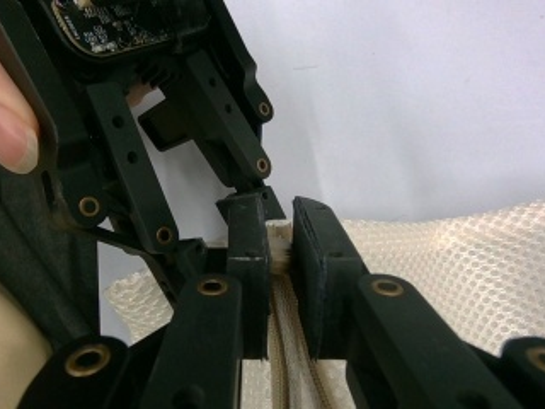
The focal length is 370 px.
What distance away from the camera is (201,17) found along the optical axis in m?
0.124

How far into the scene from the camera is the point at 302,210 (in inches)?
3.70

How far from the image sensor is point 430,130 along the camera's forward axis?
0.649 feet

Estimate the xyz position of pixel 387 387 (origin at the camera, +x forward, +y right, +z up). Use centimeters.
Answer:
(6.2, 1.9, -3.0)

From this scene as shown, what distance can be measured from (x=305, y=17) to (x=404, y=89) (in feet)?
0.234

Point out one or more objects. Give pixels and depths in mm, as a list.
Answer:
- zipper track (293, 365): 94 mm

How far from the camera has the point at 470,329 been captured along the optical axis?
0.146m

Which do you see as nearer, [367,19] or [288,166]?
[288,166]

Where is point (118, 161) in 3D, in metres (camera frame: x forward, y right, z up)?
(0.098, -0.042, 0.012)

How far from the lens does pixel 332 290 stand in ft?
0.242

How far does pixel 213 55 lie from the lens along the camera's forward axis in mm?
137

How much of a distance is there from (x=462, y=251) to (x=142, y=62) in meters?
0.142

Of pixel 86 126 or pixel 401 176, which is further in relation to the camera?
pixel 401 176

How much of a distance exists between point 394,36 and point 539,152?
9.8 cm

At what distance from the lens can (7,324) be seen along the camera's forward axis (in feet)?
0.692

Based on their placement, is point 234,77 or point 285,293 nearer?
point 285,293

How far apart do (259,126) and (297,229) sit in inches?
2.65

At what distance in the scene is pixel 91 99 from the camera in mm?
95
